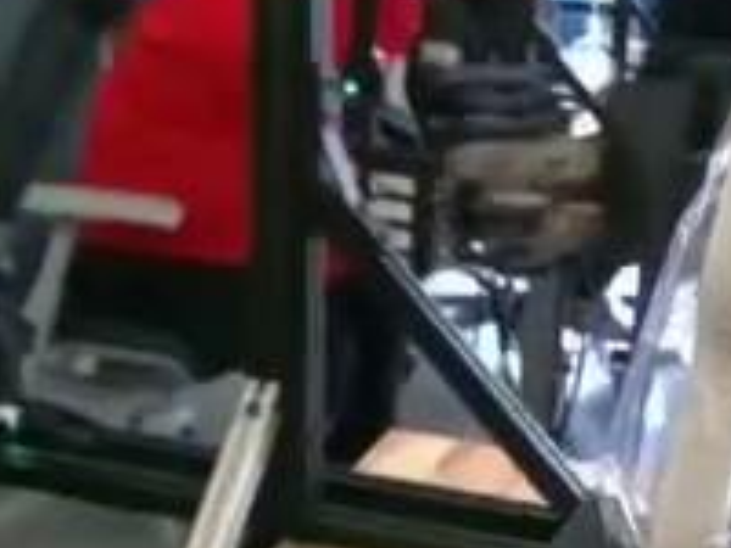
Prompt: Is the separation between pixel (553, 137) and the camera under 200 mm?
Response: No.

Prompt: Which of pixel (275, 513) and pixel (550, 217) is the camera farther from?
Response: pixel (275, 513)

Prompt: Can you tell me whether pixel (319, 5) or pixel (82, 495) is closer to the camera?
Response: pixel (319, 5)

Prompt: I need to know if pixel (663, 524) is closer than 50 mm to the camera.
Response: No.

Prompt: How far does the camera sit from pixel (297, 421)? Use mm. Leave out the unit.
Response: 734

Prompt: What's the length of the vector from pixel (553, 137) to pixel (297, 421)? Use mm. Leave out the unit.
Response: 383

